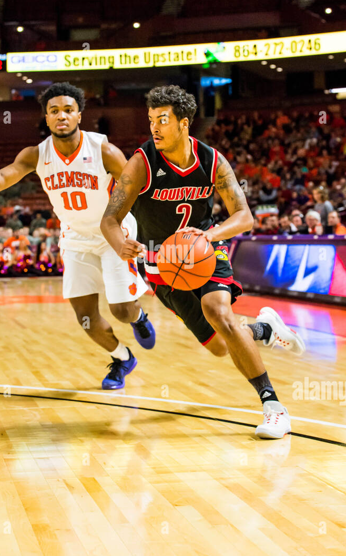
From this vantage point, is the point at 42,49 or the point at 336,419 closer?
the point at 336,419

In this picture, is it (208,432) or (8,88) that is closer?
(208,432)

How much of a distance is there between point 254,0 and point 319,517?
24041 millimetres

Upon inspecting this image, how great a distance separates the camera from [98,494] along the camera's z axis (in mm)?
2990

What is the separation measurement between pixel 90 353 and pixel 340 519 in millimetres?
4450

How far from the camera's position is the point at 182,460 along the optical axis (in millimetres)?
3501

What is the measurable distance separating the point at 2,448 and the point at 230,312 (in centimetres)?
136

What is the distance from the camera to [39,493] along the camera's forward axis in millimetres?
3007

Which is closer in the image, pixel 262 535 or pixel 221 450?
pixel 262 535

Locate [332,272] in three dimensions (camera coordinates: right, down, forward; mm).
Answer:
(2175, -79, 10107)

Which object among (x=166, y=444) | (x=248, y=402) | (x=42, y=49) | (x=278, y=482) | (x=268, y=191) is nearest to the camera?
(x=278, y=482)

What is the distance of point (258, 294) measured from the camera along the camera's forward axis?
12.3 m

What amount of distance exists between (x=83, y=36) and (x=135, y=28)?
2.48 m

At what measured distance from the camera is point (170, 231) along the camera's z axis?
4329 mm

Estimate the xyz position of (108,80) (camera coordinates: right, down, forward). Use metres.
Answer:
(-2.43, -7.39, 27.66)

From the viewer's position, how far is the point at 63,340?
25.4 ft

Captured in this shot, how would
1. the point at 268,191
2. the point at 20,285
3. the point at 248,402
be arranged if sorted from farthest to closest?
1. the point at 268,191
2. the point at 20,285
3. the point at 248,402

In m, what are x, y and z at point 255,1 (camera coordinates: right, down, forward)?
(2.72, -9.07, 24.36)

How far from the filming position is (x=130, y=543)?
2.47 m

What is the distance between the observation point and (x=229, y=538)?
252 centimetres

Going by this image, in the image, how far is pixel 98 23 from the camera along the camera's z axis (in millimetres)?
25711

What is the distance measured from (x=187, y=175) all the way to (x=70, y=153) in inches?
50.3

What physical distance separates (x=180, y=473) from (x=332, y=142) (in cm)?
1960
